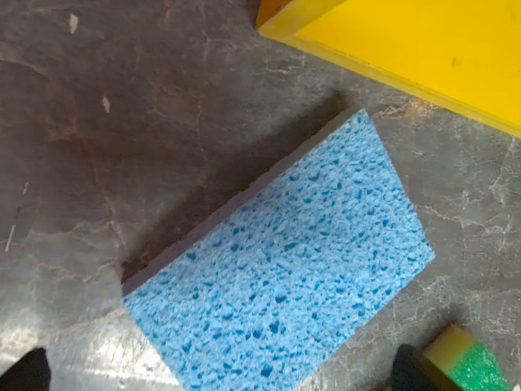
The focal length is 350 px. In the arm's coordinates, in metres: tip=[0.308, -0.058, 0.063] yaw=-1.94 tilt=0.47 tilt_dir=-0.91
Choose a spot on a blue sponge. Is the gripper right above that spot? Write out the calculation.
Blue sponge: pixel (246, 305)
Going straight down, the gripper lands at: (194, 303)
Error right in the image ≈ 0.021 m
Error up in the image ≈ -0.004 m
Image right, in the arm's axes = (cos(yaw), sin(yaw)) = (cos(-1.94), sin(-1.94)) = (-0.361, -0.933)
Image up, in the arm's axes = (-sin(yaw), cos(yaw)) = (0.933, -0.361)
Move = error right × image right + error up × image up = 0.021 × (-0.361, -0.933) + (-0.004) × (0.933, -0.361) = (-0.011, -0.018) m
Target = tip + move = (0.308, -0.058) + (-0.011, -0.018) = (0.297, -0.076) m
Distance to move = √((-0.011)² + (-0.018)²) = 0.021 m
Lined up (within 0.02 m)? 0.021 ≥ 0.02, so no
